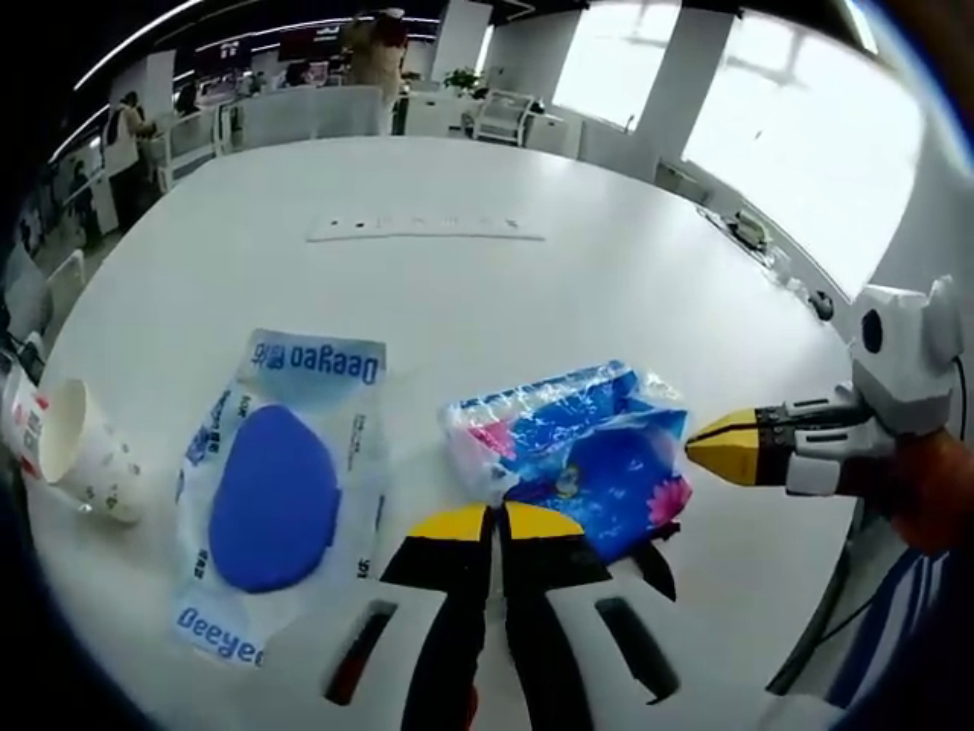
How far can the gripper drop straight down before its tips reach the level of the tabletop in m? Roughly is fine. 0.05 m
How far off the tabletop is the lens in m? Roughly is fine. 0.17 m
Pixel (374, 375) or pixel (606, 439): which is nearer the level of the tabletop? pixel (374, 375)
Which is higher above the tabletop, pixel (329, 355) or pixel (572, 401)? pixel (572, 401)
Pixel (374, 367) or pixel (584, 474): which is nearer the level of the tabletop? pixel (374, 367)
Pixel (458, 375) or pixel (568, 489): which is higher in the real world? pixel (568, 489)
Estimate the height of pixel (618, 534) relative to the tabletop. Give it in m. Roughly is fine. 0.03 m
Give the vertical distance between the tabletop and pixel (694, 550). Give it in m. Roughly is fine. 0.00 m
